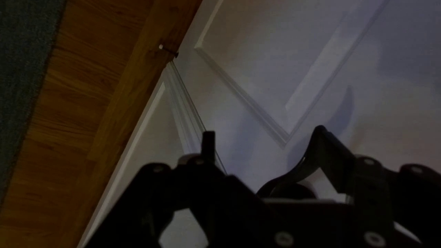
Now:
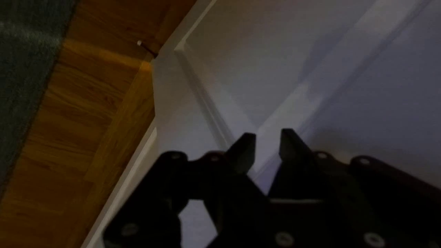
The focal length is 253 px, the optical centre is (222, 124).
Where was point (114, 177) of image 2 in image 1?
[115, 156]
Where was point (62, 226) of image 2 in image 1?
[69, 204]
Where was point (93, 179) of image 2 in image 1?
[95, 159]
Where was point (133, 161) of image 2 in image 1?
[132, 140]
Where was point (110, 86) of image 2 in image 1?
[105, 68]
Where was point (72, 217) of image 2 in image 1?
[77, 195]
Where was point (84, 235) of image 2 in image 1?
[90, 213]
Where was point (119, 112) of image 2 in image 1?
[115, 93]
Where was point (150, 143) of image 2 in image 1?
[146, 120]
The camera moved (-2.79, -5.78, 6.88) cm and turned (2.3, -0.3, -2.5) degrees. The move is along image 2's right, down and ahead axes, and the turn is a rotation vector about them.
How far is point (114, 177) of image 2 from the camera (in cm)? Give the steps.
Match in image 1: (115, 156)
Lens distortion: small
With the camera's turn undone = (115, 156) rotated by (-2.3, 0.3, 2.5) degrees = (114, 162)
Disparity in y = 162 - 177 = -15 px
Pixels from centre = 162 - 124 = 38 px
Depth = (focal length * move down - pixels from centre * move ahead) / disparity = (253 * (-5.78) - 38 * 6.88) / (-15) = (-1462.34 - 261.44) / (-15) = -1723.78 / (-15) = 114.9 cm
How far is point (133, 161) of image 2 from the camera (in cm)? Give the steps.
Match in image 1: (132, 140)
Lens distortion: small
With the camera's turn undone = (132, 140) rotated by (-2.3, 0.3, 2.5) degrees = (132, 146)
Disparity in y = 146 - 161 = -15 px
Pixels from centre = 146 - 124 = 22 px
Depth = (focal length * move down - pixels from centre * move ahead) / disparity = (253 * (-5.78) - 22 * 6.88) / (-15) = (-1462.34 - 151.36) / (-15) = -1613.7 / (-15) = 107.6 cm
